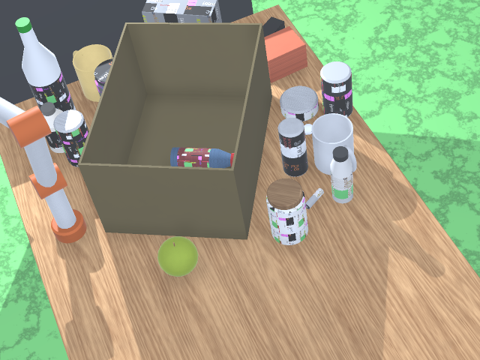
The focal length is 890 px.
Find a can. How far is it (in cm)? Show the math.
Position in the image: (293, 147)
Opposite edges: (281, 148), (305, 145)
Apparent size = √((305 - 281)² + (148 - 145)²) = 24 px
Real size ≈ 5.0 cm
Depth = focal length × real size / apparent size = 890 × 5.0 / 24 = 185.4 cm
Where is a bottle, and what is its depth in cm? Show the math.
Position in the image: (341, 175)
Opposite edges: (331, 175), (352, 174)
Apparent size = √((352 - 331)² + (175 - 174)²) = 21 px
Real size ≈ 4.2 cm
Depth = focal length × real size / apparent size = 890 × 4.2 / 21 = 178.0 cm
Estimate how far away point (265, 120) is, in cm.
196.1
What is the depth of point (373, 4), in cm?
324.6
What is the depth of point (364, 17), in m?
3.21
